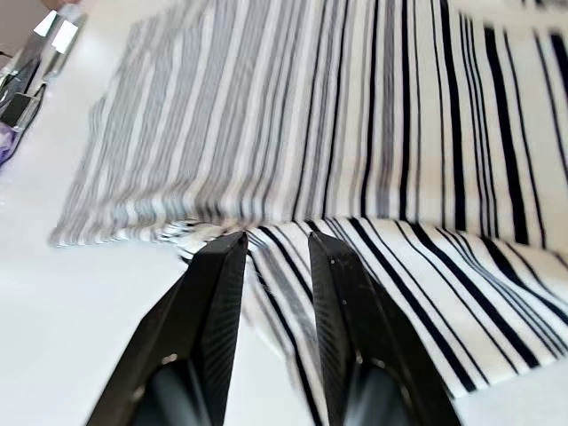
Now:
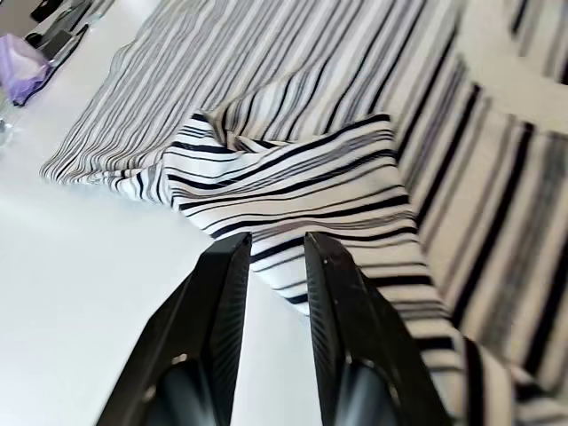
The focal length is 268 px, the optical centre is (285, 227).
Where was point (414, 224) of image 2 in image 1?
moved
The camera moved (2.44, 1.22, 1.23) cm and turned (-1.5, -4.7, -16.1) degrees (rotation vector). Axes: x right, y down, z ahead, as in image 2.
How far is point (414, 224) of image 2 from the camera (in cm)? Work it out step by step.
Same point in image 1: it moved, so can't triangulate
Depth by eye ~ 11.3 cm
